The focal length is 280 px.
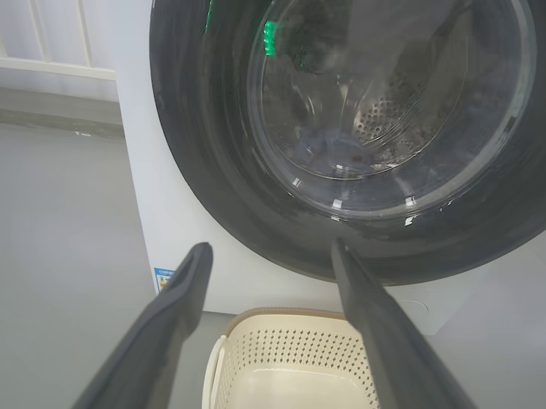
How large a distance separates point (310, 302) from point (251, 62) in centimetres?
41.1

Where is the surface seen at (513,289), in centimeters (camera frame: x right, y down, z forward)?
(69.8, 24.8, 75.1)

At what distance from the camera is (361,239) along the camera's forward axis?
0.394 meters

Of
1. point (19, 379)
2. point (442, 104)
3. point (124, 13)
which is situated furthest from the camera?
point (19, 379)

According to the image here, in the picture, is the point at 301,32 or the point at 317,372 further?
the point at 317,372

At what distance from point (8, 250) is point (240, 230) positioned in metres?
0.645

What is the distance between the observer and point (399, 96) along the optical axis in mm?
344

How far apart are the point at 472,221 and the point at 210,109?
0.365 m

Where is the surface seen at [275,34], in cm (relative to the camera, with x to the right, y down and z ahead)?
(0.3, -18.4, 30.5)

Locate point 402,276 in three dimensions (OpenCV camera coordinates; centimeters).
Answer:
(19.3, 10.8, 40.0)

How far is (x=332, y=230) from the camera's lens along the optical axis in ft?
1.292

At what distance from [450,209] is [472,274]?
0.182 metres

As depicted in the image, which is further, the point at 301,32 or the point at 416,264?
the point at 416,264

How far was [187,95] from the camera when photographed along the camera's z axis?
0.295 m

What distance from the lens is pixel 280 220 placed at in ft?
1.271

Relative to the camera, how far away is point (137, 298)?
58.5cm

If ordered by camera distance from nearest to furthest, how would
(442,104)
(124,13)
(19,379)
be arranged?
(124,13) < (442,104) < (19,379)

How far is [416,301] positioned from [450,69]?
395mm

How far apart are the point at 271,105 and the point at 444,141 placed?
23.3 centimetres

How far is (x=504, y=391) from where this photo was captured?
50.1cm

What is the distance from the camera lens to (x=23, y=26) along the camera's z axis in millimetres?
1022

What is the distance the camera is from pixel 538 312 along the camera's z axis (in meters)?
0.687
